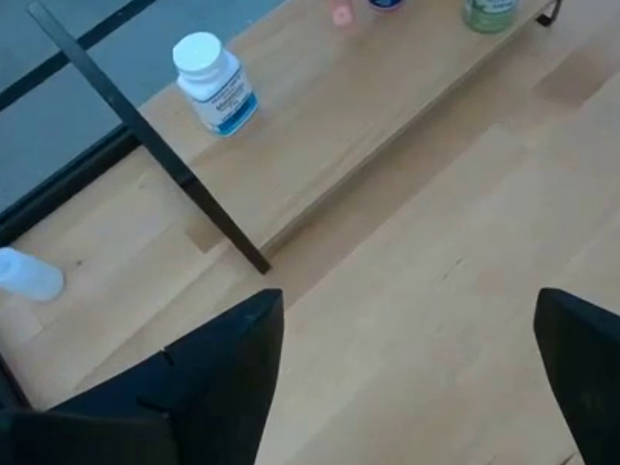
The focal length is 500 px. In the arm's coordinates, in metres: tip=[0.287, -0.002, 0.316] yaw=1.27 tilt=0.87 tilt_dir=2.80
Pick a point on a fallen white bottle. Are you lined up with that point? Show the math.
Fallen white bottle: pixel (20, 273)
Where the gripper would land, going straight down: (357, 457)
Error right in the image ≈ -0.286 m
Error up in the image ≈ 0.134 m
Image right, in the arm's axes = (cos(yaw), sin(yaw)) = (cos(1.27), sin(1.27)) = (0.296, 0.955)
Image up, in the arm's axes = (-sin(yaw), cos(yaw)) = (-0.955, 0.296)
Move = error right · image right + error up · image up = -0.286 · (0.296, 0.955) + 0.134 · (-0.955, 0.296) = (-0.213, -0.233) m
Goal = tip + move = (0.287, -0.002) + (-0.213, -0.233) = (0.074, -0.235) m
Length of the move = √((-0.213)² + (-0.233)²) = 0.316 m
Lined up (within 0.02 m)? 0.316 ≥ 0.02, so no
